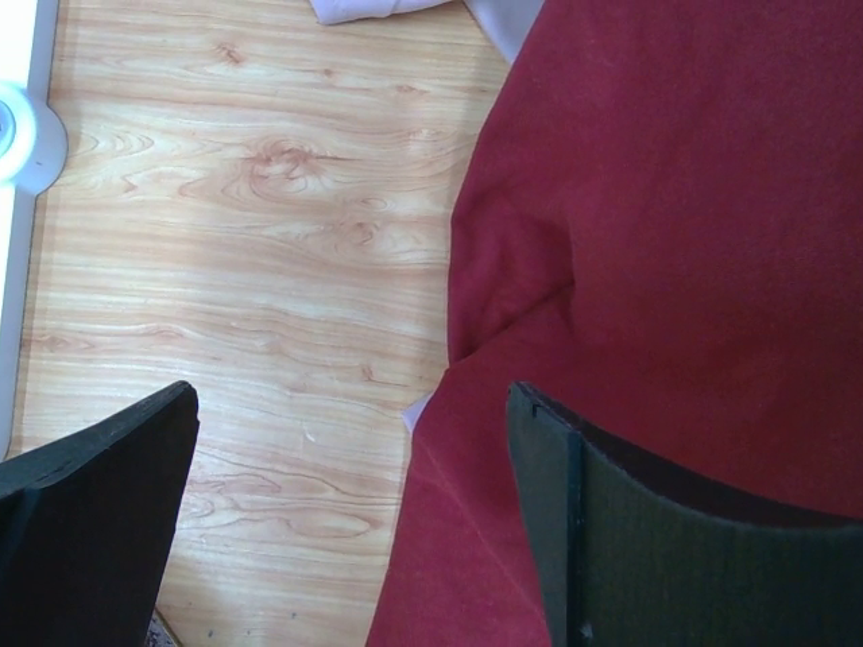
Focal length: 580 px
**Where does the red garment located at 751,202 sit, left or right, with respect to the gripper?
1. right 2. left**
1

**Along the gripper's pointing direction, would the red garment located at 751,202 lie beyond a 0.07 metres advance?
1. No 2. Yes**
1

